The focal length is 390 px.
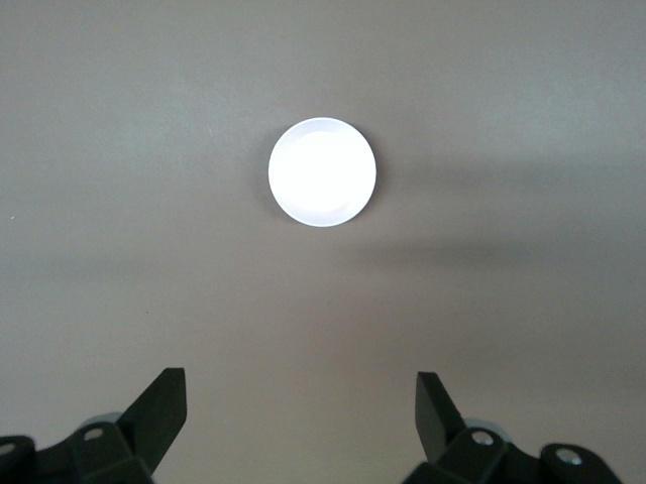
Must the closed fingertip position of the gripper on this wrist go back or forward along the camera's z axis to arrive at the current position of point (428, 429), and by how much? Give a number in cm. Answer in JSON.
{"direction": "back", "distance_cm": 3.2}

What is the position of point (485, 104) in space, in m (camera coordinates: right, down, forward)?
(0.183, -0.163, 0.447)

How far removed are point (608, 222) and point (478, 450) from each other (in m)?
0.488

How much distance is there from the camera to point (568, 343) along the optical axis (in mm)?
510

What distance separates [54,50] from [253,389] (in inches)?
19.02

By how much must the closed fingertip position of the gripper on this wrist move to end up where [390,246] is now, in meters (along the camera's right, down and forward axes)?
(0.090, -0.062, 0.325)

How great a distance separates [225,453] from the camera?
0.567 metres

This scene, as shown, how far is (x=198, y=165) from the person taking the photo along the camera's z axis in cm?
47.2

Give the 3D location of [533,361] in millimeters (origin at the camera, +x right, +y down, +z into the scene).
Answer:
(276, 154, 518)

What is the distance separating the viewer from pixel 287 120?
0.458 meters

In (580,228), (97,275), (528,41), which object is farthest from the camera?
(97,275)

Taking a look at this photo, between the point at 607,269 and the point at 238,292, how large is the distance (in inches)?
18.42

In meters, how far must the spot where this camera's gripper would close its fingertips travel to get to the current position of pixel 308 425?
0.432

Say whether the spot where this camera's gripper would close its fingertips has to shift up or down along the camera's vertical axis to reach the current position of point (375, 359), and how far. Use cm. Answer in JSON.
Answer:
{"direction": "down", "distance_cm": 9.0}

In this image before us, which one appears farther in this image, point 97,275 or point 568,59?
point 97,275

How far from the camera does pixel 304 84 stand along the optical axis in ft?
1.470

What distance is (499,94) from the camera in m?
0.444

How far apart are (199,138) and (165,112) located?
49 mm

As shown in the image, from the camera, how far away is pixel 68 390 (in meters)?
0.550

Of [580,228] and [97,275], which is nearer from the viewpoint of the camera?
[580,228]

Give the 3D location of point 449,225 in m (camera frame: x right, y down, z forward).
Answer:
(0.152, -0.026, 0.480)

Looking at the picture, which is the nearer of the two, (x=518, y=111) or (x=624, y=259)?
(x=518, y=111)

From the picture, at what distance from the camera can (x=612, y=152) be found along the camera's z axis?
45.5 cm

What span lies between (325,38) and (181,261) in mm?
320

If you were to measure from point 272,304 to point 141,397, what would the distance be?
15.16 inches

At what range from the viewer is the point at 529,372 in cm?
52.2

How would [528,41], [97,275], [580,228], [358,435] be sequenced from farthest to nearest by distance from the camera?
[358,435] → [97,275] → [580,228] → [528,41]
